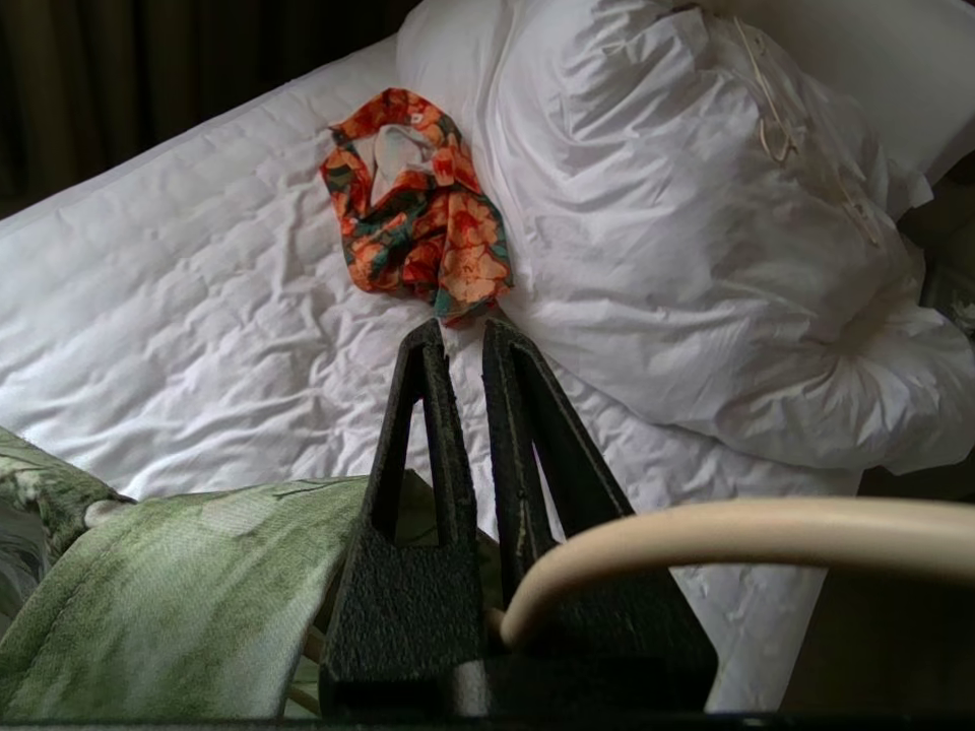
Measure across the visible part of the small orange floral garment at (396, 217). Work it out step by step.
Physical span ≈ 22.5 cm
Edges: (342, 242), (477, 181)
Span in the image = √((477 - 342)² + (242 - 181)²) = 148 px
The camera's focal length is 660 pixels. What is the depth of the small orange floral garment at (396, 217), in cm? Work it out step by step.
Depth = focal length · physical span / span in the image = 660 · 22.5 / 148 = 100.3 cm
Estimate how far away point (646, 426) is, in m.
0.962
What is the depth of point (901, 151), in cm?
109.8
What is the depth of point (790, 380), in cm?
91.2
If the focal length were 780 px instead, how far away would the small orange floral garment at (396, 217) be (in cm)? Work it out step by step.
Depth = focal length · physical span / span in the image = 780 · 22.5 / 148 = 118.6 cm
